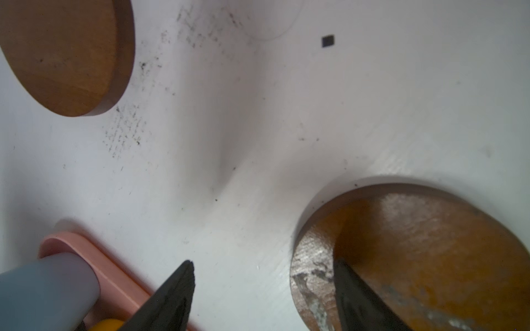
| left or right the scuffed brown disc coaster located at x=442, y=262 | right |
